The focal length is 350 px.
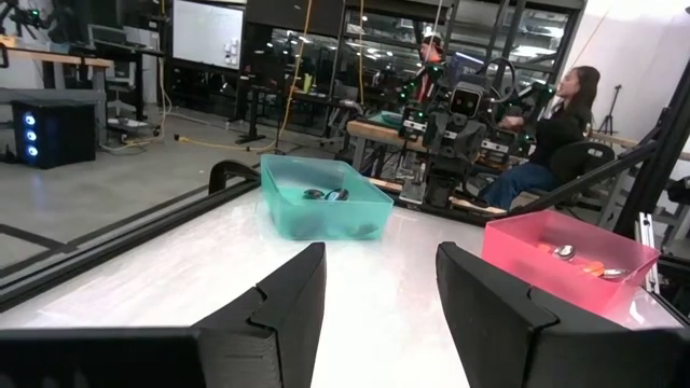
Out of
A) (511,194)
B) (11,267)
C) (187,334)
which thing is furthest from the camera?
(511,194)

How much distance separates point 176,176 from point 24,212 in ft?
3.565

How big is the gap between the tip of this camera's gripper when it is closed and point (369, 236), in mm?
464

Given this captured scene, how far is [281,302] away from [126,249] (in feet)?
1.410

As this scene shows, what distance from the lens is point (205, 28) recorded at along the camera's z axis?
4.730 metres

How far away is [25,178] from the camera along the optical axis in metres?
2.435

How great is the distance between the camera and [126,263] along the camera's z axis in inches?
15.35

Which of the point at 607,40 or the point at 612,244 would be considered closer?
the point at 612,244

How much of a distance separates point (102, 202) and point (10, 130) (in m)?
1.275

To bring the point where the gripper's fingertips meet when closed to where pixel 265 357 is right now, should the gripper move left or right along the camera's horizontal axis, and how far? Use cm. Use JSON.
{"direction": "left", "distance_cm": 2.3}

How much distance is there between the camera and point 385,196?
1.923 ft

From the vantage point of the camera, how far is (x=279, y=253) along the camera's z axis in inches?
18.85

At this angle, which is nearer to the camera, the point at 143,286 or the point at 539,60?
the point at 143,286

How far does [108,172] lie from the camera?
277.3cm

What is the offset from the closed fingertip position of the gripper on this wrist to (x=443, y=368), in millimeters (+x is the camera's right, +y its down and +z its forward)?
(79, 142, 218)

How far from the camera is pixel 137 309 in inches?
12.86

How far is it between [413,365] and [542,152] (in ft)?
7.201

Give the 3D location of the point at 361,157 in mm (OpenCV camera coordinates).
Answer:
(79, -238, 2107)

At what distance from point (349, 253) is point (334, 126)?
426.6 cm

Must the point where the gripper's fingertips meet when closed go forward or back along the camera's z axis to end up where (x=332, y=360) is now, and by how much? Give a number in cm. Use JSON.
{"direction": "forward", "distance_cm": 20.3}

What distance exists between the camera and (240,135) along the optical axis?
463.0cm

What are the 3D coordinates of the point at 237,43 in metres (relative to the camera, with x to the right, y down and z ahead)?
(-1.514, -2.101, 4.741)

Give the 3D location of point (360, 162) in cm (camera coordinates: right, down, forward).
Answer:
(7.3, -21.3, 211.8)

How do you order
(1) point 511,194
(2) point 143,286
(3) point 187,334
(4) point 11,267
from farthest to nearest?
1. (1) point 511,194
2. (4) point 11,267
3. (2) point 143,286
4. (3) point 187,334

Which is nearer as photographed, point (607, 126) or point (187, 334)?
point (187, 334)

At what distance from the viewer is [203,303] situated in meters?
0.354

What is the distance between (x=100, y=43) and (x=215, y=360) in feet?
13.747
